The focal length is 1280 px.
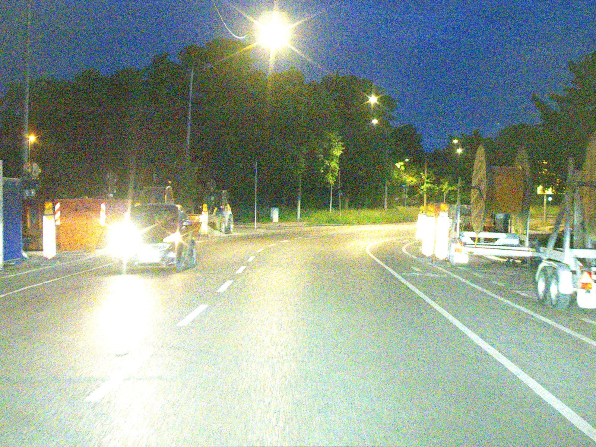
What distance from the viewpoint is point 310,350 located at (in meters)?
13.1

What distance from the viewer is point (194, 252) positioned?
96.1 ft

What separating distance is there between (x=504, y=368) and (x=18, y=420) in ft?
15.9

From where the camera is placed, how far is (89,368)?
11783 mm

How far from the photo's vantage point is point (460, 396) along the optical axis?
10.3 meters

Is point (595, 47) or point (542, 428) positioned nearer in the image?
point (542, 428)

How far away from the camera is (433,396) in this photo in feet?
33.6

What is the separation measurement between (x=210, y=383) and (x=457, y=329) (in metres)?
5.27

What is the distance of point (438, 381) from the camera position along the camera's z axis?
11.1 meters

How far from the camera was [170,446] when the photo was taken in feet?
26.9

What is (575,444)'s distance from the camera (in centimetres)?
844

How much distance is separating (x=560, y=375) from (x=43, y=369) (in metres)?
4.75

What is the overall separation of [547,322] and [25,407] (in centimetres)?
909

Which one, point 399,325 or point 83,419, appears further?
point 399,325

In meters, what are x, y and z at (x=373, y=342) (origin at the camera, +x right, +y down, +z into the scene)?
(0.82, 1.28, 13.79)

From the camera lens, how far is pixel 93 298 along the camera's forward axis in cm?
1962

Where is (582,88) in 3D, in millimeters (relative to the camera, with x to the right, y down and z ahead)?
(15522, -7297, 69590)

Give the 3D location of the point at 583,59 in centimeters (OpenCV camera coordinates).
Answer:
(1536, -876, 6869)

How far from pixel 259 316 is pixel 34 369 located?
211 inches

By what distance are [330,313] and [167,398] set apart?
7137 millimetres

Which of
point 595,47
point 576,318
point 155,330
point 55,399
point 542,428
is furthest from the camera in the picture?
point 595,47

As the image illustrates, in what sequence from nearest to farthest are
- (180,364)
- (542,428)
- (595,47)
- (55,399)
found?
1. (542,428)
2. (55,399)
3. (180,364)
4. (595,47)

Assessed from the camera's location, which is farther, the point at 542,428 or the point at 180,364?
the point at 180,364
